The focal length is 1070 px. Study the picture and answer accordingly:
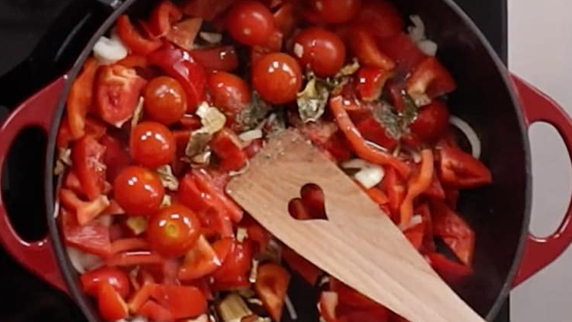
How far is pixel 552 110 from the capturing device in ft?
2.96

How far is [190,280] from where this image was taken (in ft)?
3.07

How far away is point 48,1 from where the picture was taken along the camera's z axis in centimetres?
93

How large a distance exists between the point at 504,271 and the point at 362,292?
0.12 meters

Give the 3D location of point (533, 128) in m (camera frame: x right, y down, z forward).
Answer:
(0.25, -0.03, 1.08)

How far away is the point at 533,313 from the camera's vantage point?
3.55 ft

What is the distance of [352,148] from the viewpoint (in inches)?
37.6

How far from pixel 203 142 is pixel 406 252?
200 mm

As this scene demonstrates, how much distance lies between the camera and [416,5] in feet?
3.11

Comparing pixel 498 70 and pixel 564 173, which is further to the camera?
pixel 564 173

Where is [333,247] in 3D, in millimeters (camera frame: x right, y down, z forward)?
(40, 73, 903)

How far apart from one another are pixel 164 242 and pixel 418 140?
9.8 inches

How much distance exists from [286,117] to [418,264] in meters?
0.18

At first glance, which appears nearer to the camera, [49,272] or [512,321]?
[49,272]

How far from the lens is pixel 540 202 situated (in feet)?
3.53

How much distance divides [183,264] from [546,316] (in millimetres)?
388

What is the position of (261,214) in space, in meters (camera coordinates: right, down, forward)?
(-0.02, 0.05, 0.92)

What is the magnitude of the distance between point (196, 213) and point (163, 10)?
18 cm

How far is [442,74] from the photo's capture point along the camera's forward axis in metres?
0.97

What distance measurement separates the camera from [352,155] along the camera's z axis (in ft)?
3.17
